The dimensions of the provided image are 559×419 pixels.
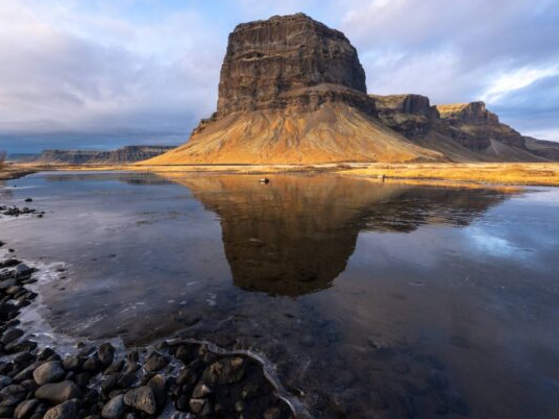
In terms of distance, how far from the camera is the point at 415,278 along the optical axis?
13050mm

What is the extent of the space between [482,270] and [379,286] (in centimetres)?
526

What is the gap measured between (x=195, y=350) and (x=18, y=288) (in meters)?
7.95

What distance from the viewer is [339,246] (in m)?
17.6

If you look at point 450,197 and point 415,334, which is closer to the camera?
point 415,334

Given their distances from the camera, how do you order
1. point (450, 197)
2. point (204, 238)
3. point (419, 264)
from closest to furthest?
point (419, 264)
point (204, 238)
point (450, 197)

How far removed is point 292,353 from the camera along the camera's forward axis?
786 centimetres

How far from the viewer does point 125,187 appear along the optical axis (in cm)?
6081

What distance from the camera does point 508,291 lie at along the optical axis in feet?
38.6

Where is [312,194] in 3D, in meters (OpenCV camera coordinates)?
(4.32, -2.00, 41.67)

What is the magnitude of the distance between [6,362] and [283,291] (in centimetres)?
805

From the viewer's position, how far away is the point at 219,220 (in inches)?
995

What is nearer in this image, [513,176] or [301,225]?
[301,225]

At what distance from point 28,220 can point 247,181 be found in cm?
4111

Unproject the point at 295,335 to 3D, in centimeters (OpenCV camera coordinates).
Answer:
(44, 353, 874)

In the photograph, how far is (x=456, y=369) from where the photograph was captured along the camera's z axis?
7382 mm

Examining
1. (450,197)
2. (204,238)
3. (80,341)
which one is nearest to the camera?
(80,341)

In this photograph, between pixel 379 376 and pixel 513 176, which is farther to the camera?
pixel 513 176

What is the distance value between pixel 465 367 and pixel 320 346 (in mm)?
3380

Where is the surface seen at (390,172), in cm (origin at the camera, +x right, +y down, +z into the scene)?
(2729, -910, 7774)

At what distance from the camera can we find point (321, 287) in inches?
479

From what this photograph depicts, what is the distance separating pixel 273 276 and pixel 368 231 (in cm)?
1018

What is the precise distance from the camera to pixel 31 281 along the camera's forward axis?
470 inches
